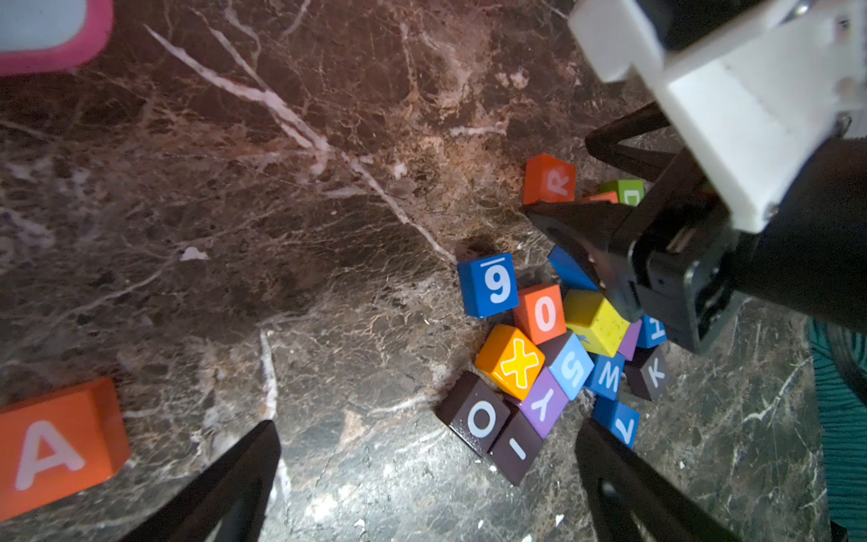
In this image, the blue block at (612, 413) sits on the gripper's right.
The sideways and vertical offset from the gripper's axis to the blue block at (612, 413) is 13.1 centimetres right and 9.5 centimetres down.
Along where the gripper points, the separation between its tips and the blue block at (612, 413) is 8.3 centimetres.
